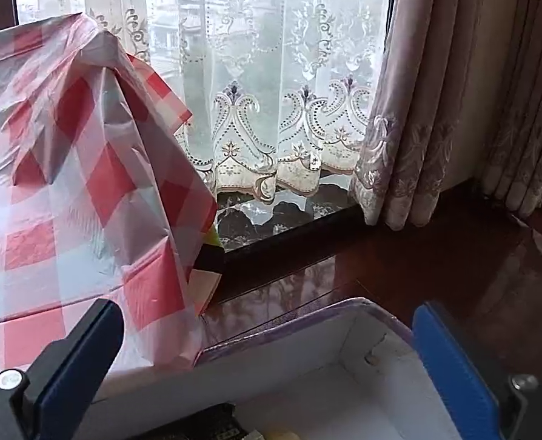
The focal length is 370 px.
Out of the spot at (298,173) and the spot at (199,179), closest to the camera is the spot at (199,179).
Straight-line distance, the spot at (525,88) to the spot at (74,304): 56.9 inches.
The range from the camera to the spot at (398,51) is 33.1 inches.
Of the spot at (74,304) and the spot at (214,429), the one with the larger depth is the spot at (214,429).
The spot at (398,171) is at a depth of 41.1 inches.
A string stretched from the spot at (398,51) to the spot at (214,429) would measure 35.5 inches.
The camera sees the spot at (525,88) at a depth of 41.7 inches.
